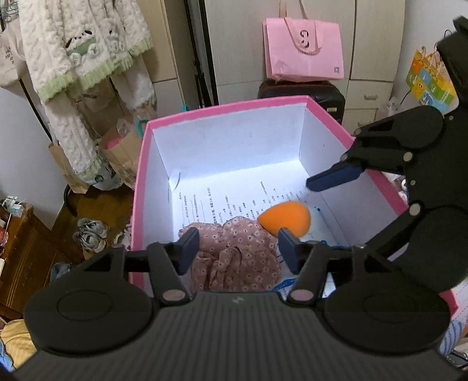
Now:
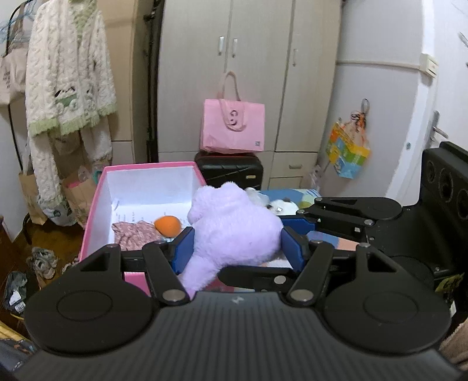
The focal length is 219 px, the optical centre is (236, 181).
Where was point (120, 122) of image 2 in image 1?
[159, 59]
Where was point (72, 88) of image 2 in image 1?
[88, 32]
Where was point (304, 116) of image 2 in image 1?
[379, 40]
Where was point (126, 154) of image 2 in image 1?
[173, 94]
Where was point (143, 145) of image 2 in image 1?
[192, 81]
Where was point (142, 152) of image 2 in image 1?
[191, 90]
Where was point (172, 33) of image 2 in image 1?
out of view
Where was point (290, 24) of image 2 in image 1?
out of view
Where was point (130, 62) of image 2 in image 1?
out of view
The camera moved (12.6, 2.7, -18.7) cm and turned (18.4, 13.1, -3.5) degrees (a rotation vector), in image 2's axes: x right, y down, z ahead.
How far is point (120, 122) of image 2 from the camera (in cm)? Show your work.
In image 1: (159, 59)
Lens distortion: too large to triangulate
Depth by eye: about 111.9 cm
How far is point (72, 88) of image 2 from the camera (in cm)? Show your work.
In image 1: (88, 32)
Lens distortion: too large to triangulate
Depth by eye: about 64.7 cm
